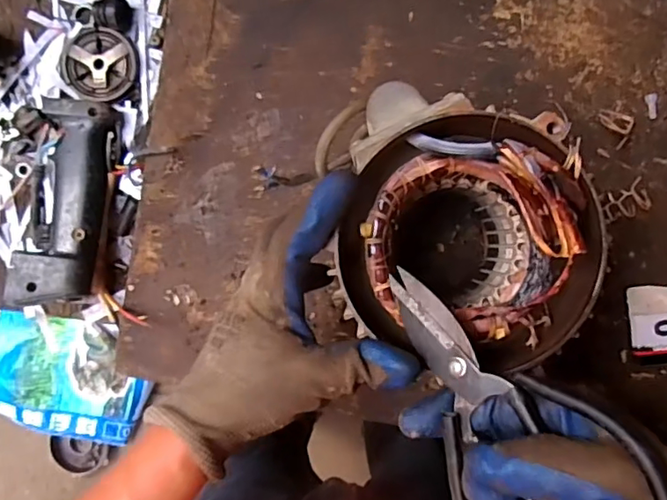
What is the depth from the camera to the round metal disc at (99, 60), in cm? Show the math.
Edges: (59, 63), (139, 63)
Real size parallel to the image plane ≈ 7.1 cm
Size in the image = 139 - 59 = 80 px
Focal length ≈ 560 px
Distance from the camera = focal length · real size / size in the image = 560 · 7.1 / 80 = 49.7 cm
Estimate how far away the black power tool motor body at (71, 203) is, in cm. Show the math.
Edges: (83, 100), (44, 302)
Real size parallel to the image plane ≈ 17.8 cm
Size in the image = √((83 - 44)² + (302 - 100)²) = 206 px
Distance from the camera = focal length · real size / size in the image = 560 · 17.8 / 206 = 48.4 cm
